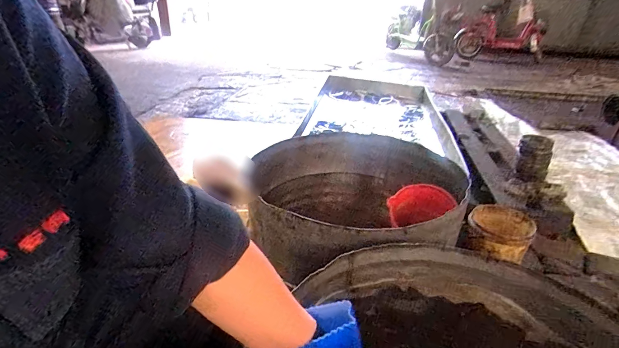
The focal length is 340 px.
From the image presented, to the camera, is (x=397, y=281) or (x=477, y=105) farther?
(x=477, y=105)

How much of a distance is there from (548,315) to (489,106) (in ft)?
6.971

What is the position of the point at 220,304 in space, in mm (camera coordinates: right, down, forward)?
(-89, 132, 342)

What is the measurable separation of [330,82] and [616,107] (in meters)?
1.752

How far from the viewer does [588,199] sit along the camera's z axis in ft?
5.126

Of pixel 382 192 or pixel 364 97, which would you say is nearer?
pixel 382 192

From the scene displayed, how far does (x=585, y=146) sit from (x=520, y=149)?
3.250 ft

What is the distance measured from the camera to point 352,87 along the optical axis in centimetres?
227.9

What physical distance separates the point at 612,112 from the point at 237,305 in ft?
8.664

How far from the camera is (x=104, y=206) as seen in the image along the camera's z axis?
236 millimetres

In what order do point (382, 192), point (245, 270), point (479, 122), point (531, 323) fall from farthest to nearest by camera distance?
point (479, 122) > point (382, 192) > point (531, 323) > point (245, 270)

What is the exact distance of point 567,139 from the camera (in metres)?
2.067

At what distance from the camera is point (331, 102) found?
237.8 cm

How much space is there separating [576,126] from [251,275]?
255.6 centimetres

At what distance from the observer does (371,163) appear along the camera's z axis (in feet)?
3.689

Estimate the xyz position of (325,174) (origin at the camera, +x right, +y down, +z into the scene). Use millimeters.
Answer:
(56, 1, 1182)

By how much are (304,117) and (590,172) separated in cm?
159.9

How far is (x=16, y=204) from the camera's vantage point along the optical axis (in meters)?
0.200

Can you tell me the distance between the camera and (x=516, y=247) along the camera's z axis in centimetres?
90.5

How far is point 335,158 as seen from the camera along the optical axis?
1.153m

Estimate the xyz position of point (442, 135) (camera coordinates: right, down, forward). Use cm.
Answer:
(62.4, -18.3, 159.2)

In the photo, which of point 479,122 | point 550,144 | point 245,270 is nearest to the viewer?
point 245,270

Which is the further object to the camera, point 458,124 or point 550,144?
point 458,124
